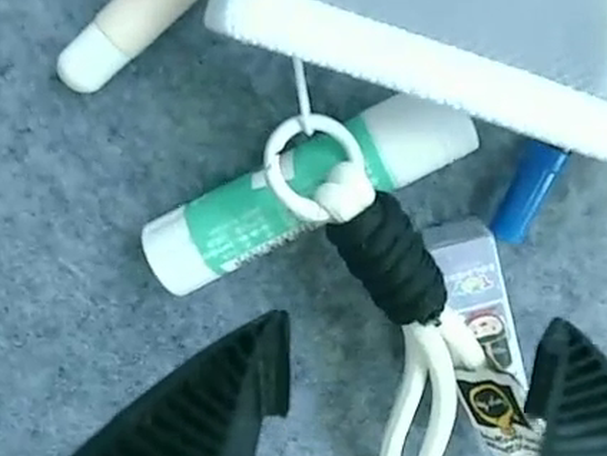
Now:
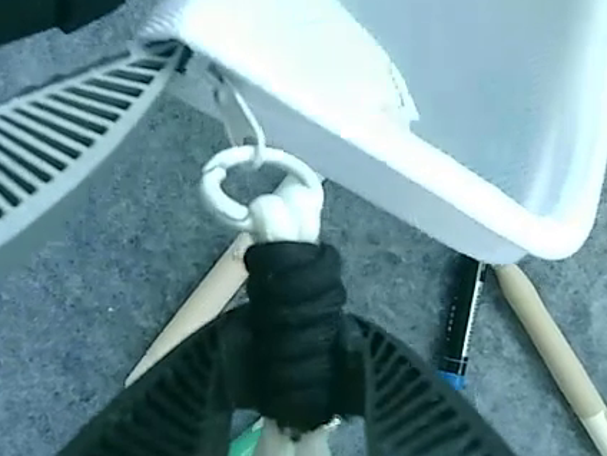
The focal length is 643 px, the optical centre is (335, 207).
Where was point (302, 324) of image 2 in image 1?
moved
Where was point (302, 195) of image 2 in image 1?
moved
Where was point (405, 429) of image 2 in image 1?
on the gripper
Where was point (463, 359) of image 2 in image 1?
hidden
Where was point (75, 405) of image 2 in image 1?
out of view
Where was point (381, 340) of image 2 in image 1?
on the gripper
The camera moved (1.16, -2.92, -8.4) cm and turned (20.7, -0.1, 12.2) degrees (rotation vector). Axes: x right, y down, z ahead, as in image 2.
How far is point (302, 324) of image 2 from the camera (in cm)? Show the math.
Match in image 1: it moved, so can't triangulate
Estimated depth ≈ 11.2 cm
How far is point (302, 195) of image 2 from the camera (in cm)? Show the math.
Match in image 1: it moved, so can't triangulate
Estimated depth ≈ 11.6 cm
